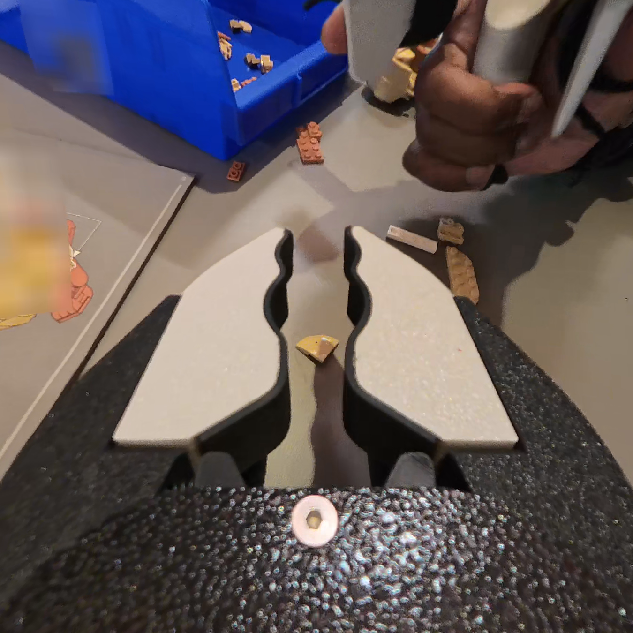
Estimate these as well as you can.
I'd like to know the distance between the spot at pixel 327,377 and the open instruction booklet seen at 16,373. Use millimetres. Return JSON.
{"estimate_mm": 132}
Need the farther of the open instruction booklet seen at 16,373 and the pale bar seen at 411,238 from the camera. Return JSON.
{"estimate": "pale bar"}
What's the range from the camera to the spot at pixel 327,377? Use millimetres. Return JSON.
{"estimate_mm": 187}
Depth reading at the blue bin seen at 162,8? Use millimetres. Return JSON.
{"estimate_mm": 167}
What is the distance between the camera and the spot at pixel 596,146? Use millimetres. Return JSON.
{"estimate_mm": 236}
